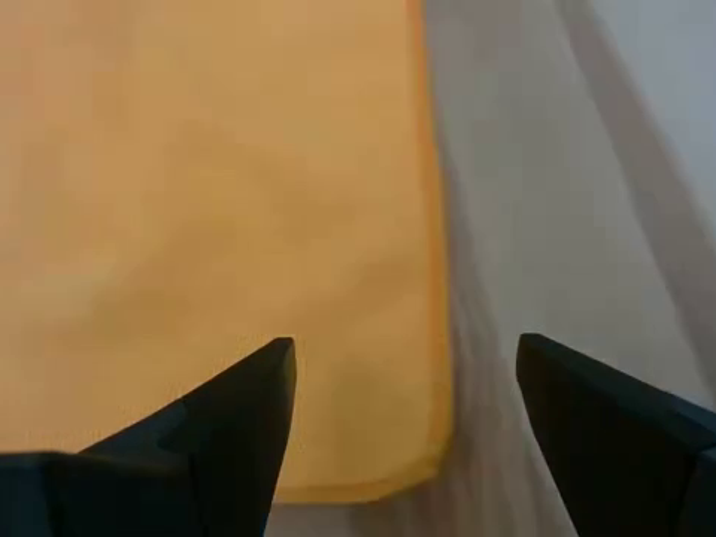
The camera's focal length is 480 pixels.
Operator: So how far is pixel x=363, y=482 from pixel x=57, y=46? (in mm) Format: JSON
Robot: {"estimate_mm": 198}
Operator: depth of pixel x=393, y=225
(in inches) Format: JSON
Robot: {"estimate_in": 5.6}
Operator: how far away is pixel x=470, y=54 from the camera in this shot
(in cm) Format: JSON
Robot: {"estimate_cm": 15.6}
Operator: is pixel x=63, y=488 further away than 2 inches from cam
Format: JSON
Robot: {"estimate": false}
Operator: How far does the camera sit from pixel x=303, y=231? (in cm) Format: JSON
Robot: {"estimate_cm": 14.7}
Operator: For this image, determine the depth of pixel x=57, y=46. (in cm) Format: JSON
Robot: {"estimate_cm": 19.0}
